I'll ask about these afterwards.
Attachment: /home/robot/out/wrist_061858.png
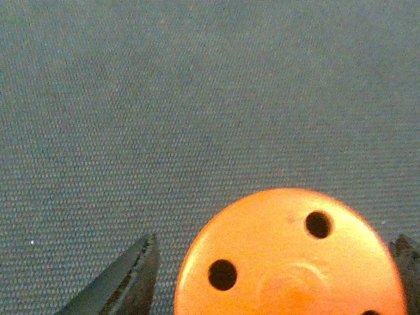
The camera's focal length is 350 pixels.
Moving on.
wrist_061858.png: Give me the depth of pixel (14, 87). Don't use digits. seventeen centimetres
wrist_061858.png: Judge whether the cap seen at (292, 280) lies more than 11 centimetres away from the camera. no
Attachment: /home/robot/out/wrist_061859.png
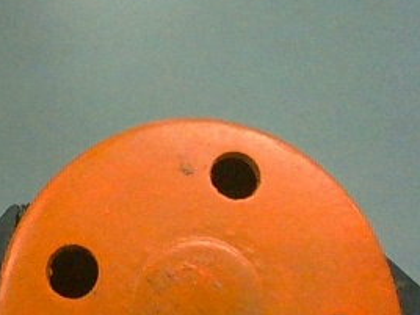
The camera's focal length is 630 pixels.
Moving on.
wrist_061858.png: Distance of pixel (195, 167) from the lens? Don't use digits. fifteen centimetres
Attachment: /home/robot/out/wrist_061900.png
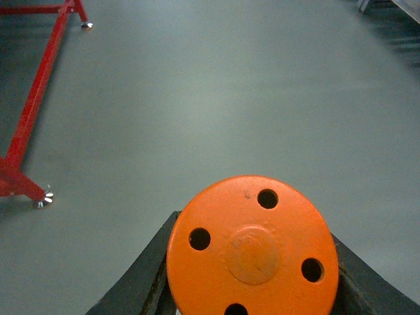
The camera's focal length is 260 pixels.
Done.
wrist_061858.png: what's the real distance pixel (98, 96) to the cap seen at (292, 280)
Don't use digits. fourteen centimetres
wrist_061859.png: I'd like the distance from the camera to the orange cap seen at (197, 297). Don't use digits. seven centimetres
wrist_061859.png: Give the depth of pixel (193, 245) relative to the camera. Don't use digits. seven centimetres
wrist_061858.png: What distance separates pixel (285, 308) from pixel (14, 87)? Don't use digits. seventeen centimetres
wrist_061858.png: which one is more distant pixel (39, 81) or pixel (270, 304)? pixel (39, 81)
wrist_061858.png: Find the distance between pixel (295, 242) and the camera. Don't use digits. seven centimetres
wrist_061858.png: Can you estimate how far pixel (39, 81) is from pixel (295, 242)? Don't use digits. sixteen centimetres
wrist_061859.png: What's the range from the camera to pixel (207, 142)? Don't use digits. eight centimetres
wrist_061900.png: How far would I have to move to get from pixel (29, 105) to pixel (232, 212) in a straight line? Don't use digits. one hundred forty-five centimetres
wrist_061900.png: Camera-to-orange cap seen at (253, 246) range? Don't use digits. seven centimetres
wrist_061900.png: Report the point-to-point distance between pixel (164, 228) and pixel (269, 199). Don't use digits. three centimetres
